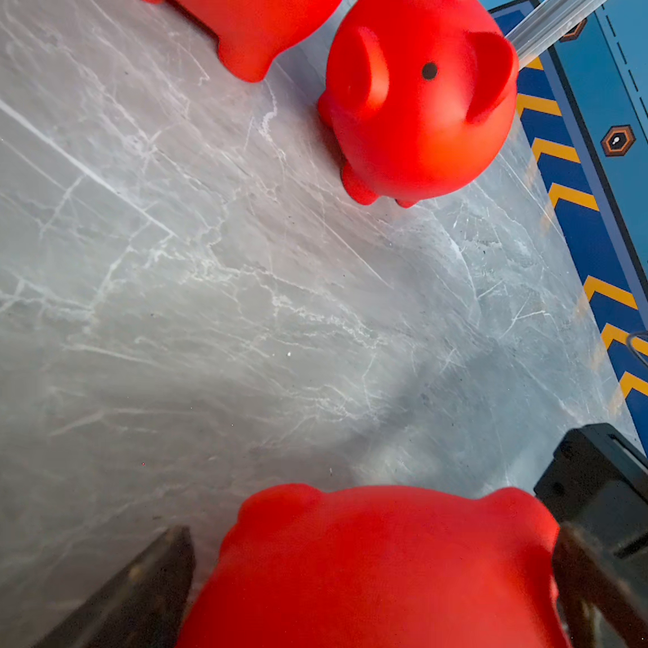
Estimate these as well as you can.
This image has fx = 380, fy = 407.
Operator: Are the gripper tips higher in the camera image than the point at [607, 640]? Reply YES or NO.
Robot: YES.
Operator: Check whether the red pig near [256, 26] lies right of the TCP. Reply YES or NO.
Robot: NO.
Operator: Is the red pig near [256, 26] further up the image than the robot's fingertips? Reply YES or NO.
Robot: YES.
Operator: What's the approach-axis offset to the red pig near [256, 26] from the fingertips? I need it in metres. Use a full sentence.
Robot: Along the tool axis, the red pig near [256, 26] sits beyond the tool tip by 0.149 metres.
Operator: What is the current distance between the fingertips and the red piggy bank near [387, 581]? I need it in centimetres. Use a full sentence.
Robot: From the fingertips, the distance to the red piggy bank near [387, 581] comes to 2.2 centimetres.
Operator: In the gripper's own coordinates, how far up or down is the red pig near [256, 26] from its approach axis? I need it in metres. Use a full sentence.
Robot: The up/down offset of the red pig near [256, 26] from the tool axis, in the gripper's frame, is 0.126 metres up.
